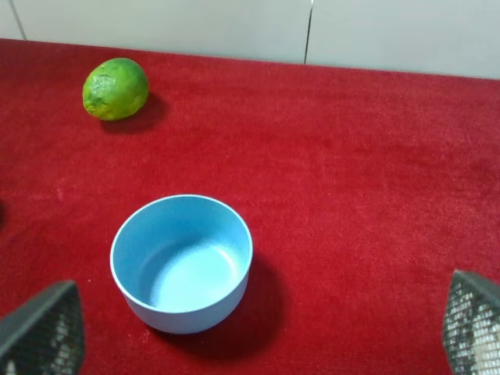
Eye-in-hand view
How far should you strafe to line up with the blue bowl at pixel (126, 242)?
left 10.1 cm

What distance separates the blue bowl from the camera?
approx. 40.4 cm

